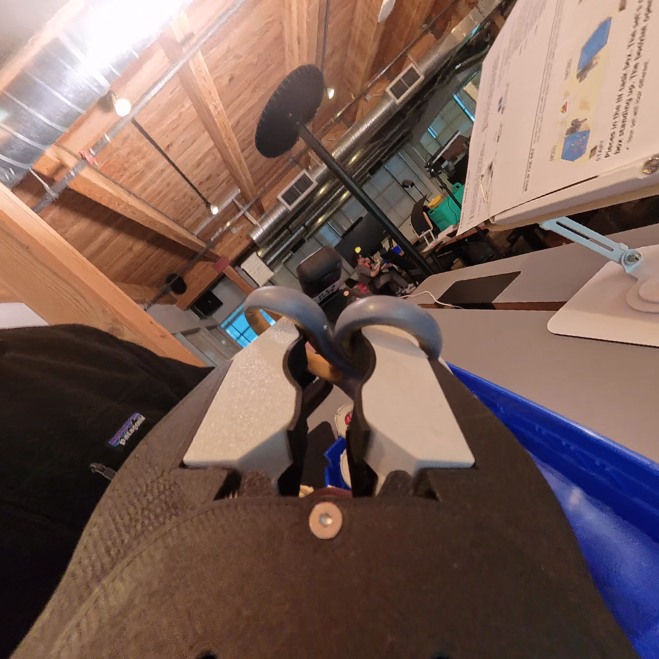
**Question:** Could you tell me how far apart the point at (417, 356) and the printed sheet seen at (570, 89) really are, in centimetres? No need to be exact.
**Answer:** 35 centimetres

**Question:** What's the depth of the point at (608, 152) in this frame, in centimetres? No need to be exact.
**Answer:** 22 centimetres

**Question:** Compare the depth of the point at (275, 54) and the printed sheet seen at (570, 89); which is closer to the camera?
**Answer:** the printed sheet seen at (570, 89)

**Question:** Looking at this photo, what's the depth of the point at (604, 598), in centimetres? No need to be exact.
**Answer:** 18 centimetres

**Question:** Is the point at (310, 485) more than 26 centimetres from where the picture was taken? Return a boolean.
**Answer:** true

